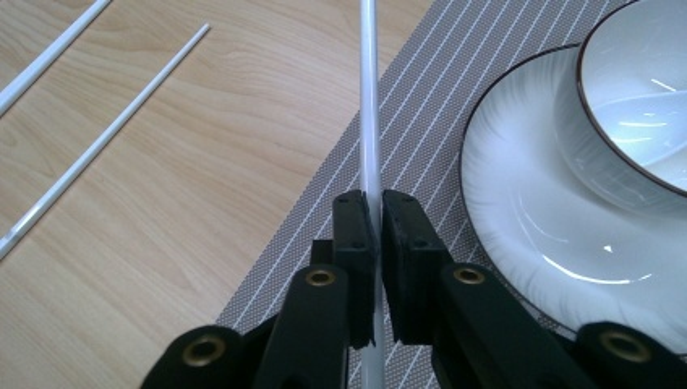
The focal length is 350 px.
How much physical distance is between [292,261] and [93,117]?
0.199 m

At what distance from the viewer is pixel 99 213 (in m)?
0.249

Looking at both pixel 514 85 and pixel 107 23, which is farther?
pixel 107 23

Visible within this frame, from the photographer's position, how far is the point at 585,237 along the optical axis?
209 mm

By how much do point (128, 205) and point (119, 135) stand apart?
0.192 feet

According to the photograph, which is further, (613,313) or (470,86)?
(470,86)

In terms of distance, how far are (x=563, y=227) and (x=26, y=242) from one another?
35.8 centimetres

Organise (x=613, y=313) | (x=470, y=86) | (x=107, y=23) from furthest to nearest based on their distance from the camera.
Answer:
1. (x=107, y=23)
2. (x=470, y=86)
3. (x=613, y=313)

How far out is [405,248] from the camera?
0.077 meters

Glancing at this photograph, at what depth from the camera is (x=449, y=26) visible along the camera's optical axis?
0.271 m

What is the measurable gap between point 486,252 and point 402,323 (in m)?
0.129

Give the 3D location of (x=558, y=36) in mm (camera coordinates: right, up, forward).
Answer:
(161, 119, 260)

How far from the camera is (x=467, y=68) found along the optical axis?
258 mm

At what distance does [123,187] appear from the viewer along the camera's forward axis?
253mm

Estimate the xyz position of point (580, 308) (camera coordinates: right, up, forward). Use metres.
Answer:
(0.131, -0.062, 0.192)

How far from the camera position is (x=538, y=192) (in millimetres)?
218

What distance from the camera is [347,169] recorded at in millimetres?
242

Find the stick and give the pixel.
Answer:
(370, 104)
